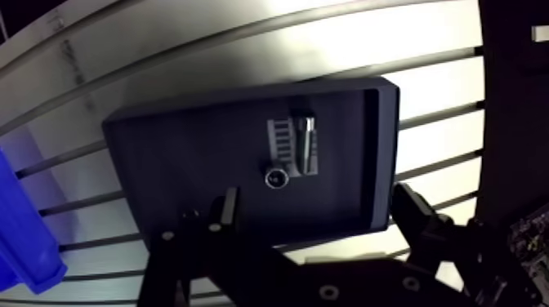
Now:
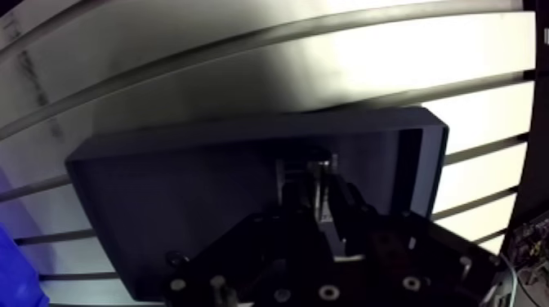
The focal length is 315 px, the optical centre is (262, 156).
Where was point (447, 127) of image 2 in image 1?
[398, 88]
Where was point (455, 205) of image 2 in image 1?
[421, 165]
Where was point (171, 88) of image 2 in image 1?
[187, 67]
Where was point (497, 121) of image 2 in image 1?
[452, 90]
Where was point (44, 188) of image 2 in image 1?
[73, 157]
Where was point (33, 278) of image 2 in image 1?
[54, 247]
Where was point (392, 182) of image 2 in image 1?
[363, 140]
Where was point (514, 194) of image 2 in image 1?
[479, 158]
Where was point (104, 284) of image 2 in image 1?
[118, 248]
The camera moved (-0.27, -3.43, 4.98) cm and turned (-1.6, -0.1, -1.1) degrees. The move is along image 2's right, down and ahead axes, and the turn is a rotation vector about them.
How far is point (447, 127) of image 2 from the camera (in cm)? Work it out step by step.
Same point in image 1: (398, 88)
Lens distortion: too large to triangulate
Depth by eye ~ 14.1 cm
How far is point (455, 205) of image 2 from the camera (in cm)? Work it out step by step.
Same point in image 1: (421, 165)
Lens distortion: too large to triangulate
Depth by eye ~ 20.5 cm
